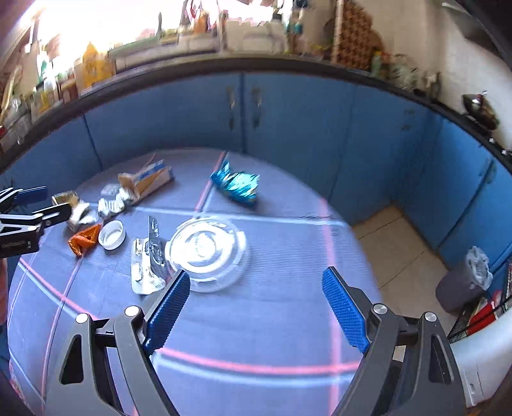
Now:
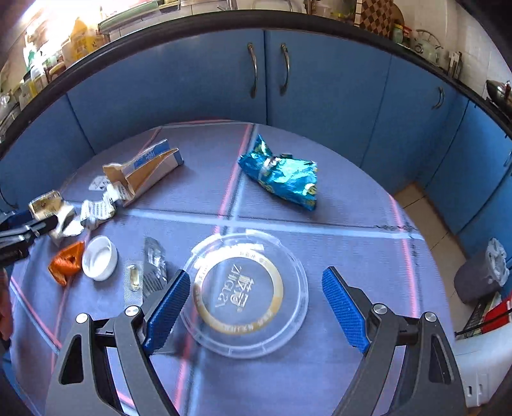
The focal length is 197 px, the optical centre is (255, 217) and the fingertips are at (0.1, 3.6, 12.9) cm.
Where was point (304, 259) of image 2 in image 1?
[246, 234]
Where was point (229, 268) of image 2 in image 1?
[198, 237]
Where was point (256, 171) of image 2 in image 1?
[220, 183]
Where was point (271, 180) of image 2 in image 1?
[228, 188]
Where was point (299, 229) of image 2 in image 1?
[245, 218]
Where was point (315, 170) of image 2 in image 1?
[257, 180]
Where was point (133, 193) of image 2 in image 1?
[138, 196]
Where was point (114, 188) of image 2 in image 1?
[125, 191]
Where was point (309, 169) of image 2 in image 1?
[253, 179]
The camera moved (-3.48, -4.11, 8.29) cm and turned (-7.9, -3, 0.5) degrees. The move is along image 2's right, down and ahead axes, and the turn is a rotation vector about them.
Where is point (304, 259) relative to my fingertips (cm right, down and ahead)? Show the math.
Match in image 1: (246, 234)
Lens distortion: small
Corrected for the turn = (246, 234) rotated by (7.9, 3, -0.5) degrees = (256, 207)
Parallax in y = 207 - 259 = -52 px
Pixels from centre = 207 - 217 = -10 px
Depth = (focal length · move down - pixels from centre · move ahead) / parallax = (197 · (-4.11) - (-10) · 8.29) / (-52) = (-809.67 - (-82.9)) / (-52) = -726.77 / (-52) = 14.0 cm
Right of the camera ≈ 3.6 cm
Down from the camera ≈ 3.1 cm
From the fingertips = (right, down, depth) - fingertips = (3.6, 3.1, 14.0) - (0.1, 3.6, 12.9) = (3.5, -0.5, 1.1) cm
Is that point where the fingertips would close? maybe
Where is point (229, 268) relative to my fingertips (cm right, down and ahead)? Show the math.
Match in image 1: (198, 237)
Lens distortion: small
Corrected for the turn = (198, 237) rotated by (7.9, 3, -0.5) degrees = (209, 210)
Parallax in y = 210 - 268 = -58 px
Pixels from centre = 210 - 217 = -7 px
Depth = (focal length · move down - pixels from centre · move ahead) / parallax = (197 · (-4.11) - (-7) · 8.29) / (-58) = (-809.67 - (-58.03)) / (-58) = -751.64 / (-58) = 13.0 cm
Right of the camera ≈ -1.8 cm
Down from the camera ≈ 3.5 cm
From the fingertips = (right, down, depth) - fingertips = (-1.8, 3.5, 13.0) - (0.1, 3.6, 12.9) = (-1.9, -0.1, 0.1) cm
Is that point where the fingertips would close? yes
